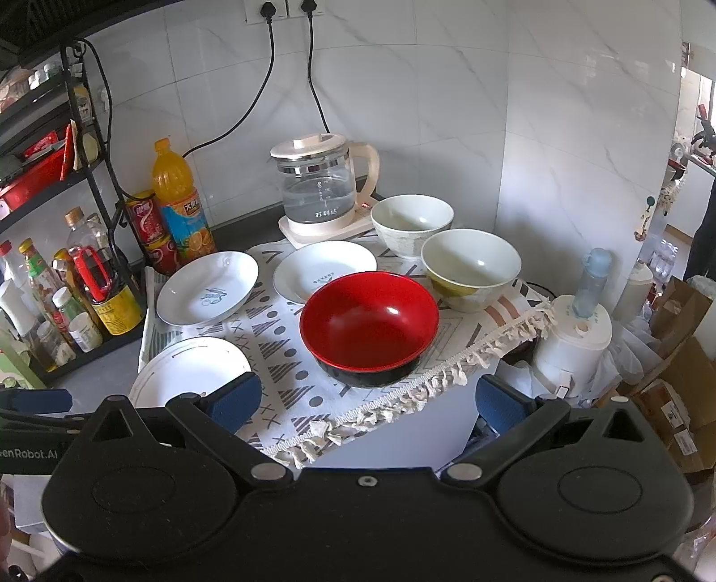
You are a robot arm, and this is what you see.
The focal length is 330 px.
- Give me the range from the camera to the small plate at 325,271. A rough figure will do.
- Along the camera's viewing axis, the small plate at 325,271 is 596mm out.
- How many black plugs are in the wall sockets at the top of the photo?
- There are two black plugs in the wall sockets.
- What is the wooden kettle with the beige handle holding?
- The kettle is clear, not wooden; it holds clear liquid.
- Give the 3D distance separating the spot at pixel 232,484 and the spot at pixel 322,92. A rough figure will do.
- The direct distance between the spot at pixel 232,484 and the spot at pixel 322,92 works out to 781mm.
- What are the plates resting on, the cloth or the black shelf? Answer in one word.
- Cloth
